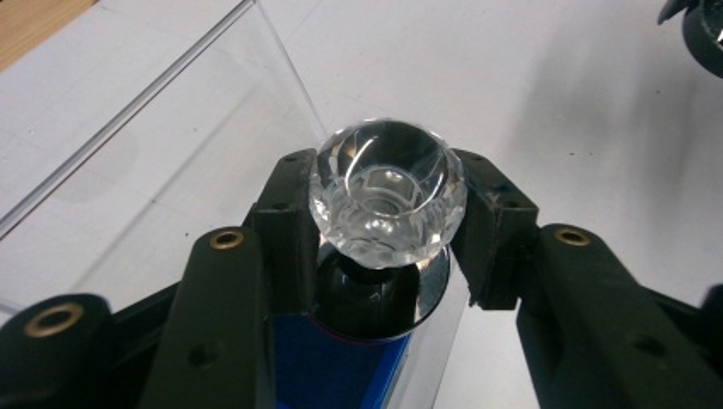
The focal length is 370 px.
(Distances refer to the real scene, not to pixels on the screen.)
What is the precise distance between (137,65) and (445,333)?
267mm

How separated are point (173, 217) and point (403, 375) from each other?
0.482 feet

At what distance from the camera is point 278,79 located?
25.7 cm

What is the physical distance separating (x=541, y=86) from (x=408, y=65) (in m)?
0.096

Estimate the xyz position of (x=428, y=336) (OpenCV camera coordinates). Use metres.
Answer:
(0.032, 0.064, 0.179)

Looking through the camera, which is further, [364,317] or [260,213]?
[364,317]

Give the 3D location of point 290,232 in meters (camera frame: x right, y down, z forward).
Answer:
(-0.014, 0.006, 0.075)

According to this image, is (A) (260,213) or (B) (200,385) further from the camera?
(A) (260,213)

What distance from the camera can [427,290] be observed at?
0.111 meters

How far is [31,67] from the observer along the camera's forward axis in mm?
254

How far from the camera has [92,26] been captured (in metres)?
0.276

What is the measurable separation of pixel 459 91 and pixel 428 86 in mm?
22

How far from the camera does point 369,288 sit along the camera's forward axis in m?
0.107

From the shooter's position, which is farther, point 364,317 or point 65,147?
point 65,147

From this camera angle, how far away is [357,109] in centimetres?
24.6

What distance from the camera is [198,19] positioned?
0.284 meters

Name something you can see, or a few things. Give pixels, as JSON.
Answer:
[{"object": "round stamp", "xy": [389, 205]}]

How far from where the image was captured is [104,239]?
0.644ft
